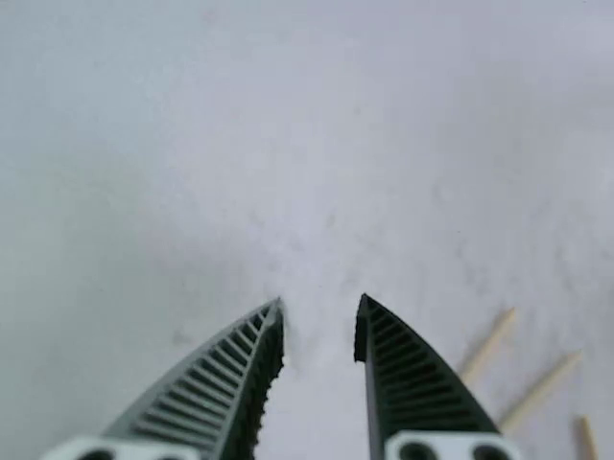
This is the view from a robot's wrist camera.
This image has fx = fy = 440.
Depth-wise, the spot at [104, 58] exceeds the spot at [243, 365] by 0.15 m.
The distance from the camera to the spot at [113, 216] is 0.23 m.
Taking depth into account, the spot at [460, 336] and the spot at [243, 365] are 0.13 m apart.
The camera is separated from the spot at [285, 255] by 0.22 m.
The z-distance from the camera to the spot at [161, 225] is 0.22 m.
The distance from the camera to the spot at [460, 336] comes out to 0.20 m.
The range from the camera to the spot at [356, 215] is 0.22 m.
